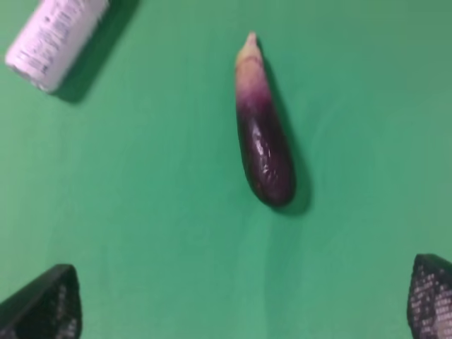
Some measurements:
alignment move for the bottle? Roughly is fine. Adjust 16 cm to the left and 3 cm up.
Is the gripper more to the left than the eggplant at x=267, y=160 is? Yes.
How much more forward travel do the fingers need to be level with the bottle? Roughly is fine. Estimated 28 cm.
